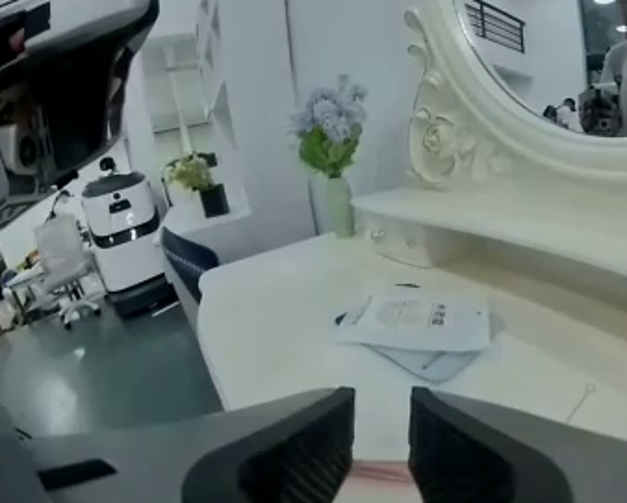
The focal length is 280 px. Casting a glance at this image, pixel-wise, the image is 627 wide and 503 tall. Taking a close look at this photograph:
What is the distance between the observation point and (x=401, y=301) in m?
0.304

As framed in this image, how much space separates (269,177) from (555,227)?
0.972m

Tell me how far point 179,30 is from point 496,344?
359.1cm

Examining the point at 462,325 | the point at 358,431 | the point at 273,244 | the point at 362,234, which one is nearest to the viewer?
the point at 358,431

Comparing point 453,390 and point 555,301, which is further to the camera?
point 555,301

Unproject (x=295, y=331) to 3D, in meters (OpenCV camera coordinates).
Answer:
(-0.022, 0.090, 0.318)

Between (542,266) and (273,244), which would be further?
(273,244)

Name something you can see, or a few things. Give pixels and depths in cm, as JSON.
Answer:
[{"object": "slim pink makeup stick", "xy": [383, 476], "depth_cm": 14.3}]

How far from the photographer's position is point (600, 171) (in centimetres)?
19.2

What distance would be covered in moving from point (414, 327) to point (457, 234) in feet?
0.629

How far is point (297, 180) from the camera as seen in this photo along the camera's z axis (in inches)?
43.10

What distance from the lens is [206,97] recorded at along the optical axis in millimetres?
1569

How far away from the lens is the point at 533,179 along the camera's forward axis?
11.05 inches

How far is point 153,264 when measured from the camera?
2.240 m

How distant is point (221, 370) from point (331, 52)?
31.11 inches

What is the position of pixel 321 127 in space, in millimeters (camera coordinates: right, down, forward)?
(8, -211, 462)

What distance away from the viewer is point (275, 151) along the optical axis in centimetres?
104.2

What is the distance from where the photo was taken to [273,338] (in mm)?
313
